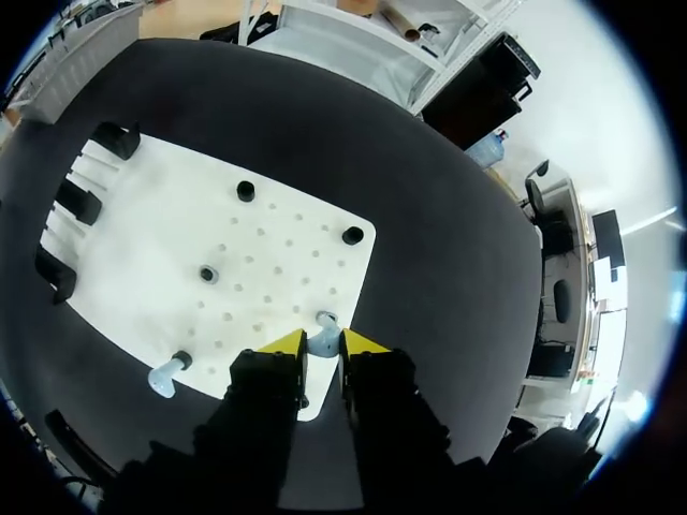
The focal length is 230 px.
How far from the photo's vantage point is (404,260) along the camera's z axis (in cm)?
18.6

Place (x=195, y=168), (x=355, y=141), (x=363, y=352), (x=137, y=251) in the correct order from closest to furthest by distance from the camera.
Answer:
(x=363, y=352) < (x=137, y=251) < (x=195, y=168) < (x=355, y=141)

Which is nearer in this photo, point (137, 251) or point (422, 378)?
point (137, 251)

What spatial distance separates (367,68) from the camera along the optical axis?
1123mm

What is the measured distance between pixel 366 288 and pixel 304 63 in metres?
0.262

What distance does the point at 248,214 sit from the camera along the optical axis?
14.8 centimetres

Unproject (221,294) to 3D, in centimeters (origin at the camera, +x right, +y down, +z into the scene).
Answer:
(-7.0, 2.8, 13.2)

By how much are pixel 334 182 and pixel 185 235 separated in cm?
12.1

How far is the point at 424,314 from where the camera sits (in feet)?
0.599

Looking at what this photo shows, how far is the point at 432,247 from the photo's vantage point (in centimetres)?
19.9

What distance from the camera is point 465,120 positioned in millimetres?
1030

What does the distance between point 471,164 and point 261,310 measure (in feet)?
1.034

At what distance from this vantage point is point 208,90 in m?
0.159

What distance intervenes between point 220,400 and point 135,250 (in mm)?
121

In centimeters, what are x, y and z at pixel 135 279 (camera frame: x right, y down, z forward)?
(-13.4, 2.0, 11.2)

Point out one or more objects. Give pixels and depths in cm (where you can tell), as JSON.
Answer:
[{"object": "black peg", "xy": [183, 359], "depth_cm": 10.6}, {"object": "pale blue earbud", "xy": [321, 336]}, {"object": "white board", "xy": [150, 216], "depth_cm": 12.3}]

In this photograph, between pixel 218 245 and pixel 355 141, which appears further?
pixel 355 141

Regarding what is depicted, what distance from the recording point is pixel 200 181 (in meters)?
0.140
